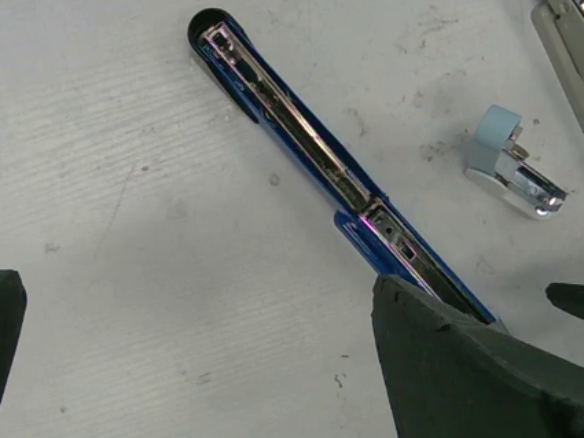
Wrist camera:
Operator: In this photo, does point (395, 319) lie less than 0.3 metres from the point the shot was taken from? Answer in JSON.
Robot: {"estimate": true}
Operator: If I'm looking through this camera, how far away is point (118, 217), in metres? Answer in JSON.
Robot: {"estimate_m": 0.341}
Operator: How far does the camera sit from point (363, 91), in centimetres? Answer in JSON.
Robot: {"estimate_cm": 36.4}
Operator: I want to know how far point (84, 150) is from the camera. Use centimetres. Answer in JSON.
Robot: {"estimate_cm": 33.3}
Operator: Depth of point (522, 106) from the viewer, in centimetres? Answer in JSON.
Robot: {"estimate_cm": 38.4}
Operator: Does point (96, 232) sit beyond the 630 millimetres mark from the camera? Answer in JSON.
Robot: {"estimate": false}
